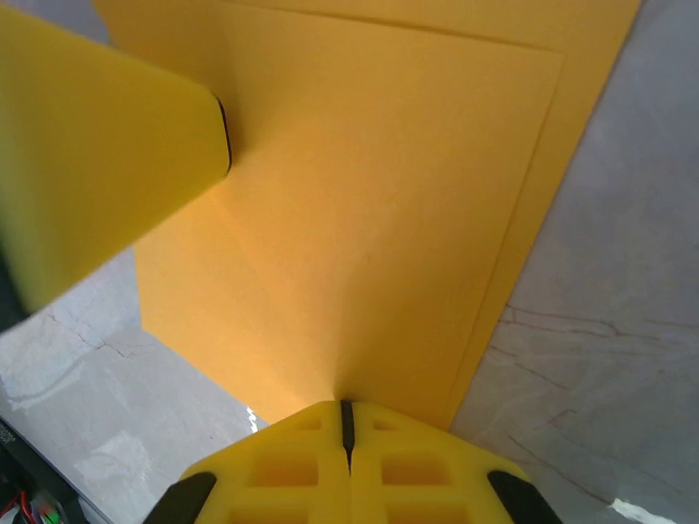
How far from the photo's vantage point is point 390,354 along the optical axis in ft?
0.255

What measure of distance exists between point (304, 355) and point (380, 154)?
0.047 meters

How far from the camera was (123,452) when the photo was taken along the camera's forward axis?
0.192 metres

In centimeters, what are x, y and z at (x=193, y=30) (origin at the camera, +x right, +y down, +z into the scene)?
(-2.7, -4.2, 7.6)

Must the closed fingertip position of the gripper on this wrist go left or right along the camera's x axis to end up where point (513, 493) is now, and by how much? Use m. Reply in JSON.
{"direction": "right", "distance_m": 0.021}

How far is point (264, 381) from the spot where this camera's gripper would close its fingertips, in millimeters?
24

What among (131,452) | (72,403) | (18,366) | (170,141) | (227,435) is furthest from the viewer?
(18,366)

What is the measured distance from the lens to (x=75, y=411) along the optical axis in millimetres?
210

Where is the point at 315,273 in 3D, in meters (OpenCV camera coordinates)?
(-0.006, 0.002, 0.081)

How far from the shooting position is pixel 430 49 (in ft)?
0.181

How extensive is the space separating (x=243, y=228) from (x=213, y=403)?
0.207ft

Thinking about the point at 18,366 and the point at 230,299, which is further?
the point at 18,366

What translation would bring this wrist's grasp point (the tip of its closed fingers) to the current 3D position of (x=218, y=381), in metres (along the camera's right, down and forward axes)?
(-0.036, -0.003, 0.025)

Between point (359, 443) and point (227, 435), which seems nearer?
point (359, 443)

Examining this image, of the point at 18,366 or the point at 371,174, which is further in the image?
the point at 18,366

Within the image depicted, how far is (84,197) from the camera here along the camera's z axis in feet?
0.169

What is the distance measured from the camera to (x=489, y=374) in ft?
0.227

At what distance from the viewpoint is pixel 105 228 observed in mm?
54

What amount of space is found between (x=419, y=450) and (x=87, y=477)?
26.0cm

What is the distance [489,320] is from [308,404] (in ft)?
0.165

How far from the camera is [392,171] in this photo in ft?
0.212

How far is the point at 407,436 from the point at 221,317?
2.14 inches

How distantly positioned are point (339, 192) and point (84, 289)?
118mm

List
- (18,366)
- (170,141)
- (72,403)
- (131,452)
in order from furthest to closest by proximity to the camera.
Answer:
(18,366) > (72,403) > (131,452) > (170,141)

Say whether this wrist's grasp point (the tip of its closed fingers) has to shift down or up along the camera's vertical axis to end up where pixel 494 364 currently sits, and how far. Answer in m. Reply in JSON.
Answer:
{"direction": "up", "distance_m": 0.019}

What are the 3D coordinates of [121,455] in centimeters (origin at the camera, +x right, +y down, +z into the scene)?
(-10.2, 8.8, 19.5)

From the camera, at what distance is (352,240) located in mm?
74
